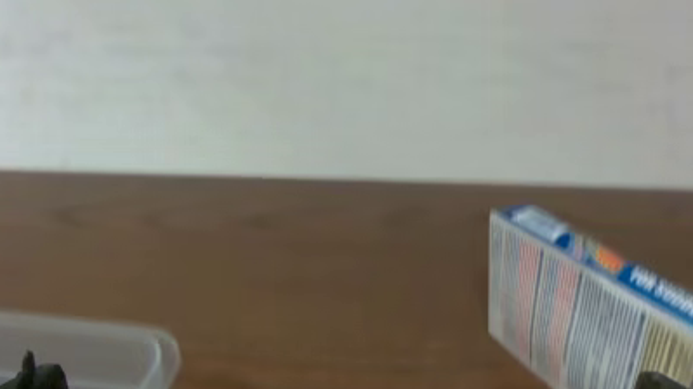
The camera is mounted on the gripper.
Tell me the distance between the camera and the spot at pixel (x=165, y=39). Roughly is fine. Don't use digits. Fifty-seven centimetres.
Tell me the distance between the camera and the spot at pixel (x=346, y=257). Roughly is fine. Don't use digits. Forty-eight centimetres.
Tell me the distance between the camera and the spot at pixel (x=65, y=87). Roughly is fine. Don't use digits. Sixty-one centimetres.
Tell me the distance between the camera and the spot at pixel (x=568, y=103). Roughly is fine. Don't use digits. Fifty-seven centimetres.
